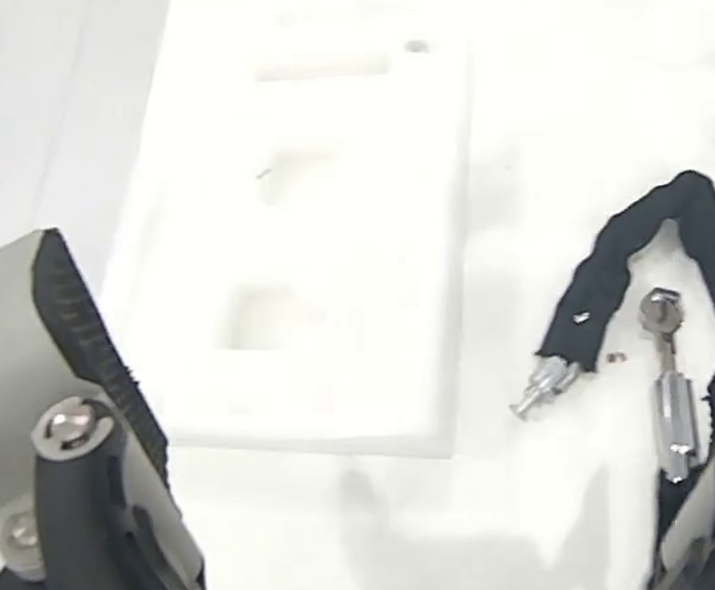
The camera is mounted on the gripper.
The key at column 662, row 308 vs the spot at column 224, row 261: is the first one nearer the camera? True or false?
True
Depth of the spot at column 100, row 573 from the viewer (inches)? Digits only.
3.0
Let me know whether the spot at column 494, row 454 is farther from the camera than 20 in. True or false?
False
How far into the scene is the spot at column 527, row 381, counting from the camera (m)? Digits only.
0.326
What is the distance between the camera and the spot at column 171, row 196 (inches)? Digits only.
16.0
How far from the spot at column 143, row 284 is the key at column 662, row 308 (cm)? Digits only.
29.0
